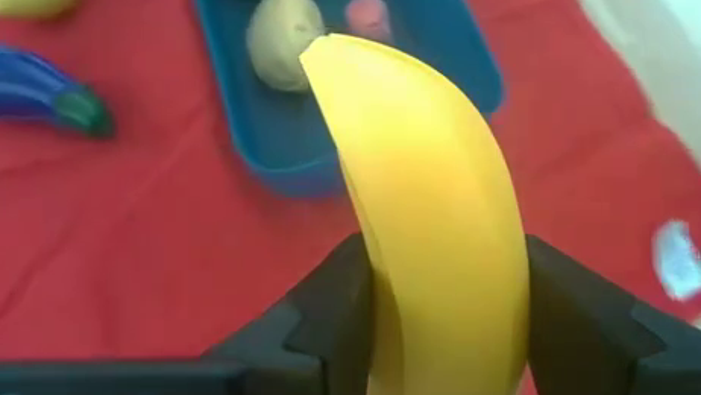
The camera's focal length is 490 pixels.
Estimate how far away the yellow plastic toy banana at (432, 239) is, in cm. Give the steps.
Physical size ≈ 2.8 cm
Endpoints: (368, 249), (521, 226)
Size in pixels = √((521 - 368)² + (249 - 226)²) = 155 px
Depth = focal length × physical size / size in pixels = 490 × 2.8 / 155 = 8.9 cm
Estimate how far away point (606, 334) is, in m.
0.064
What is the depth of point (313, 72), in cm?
9.3
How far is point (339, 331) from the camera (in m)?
0.064
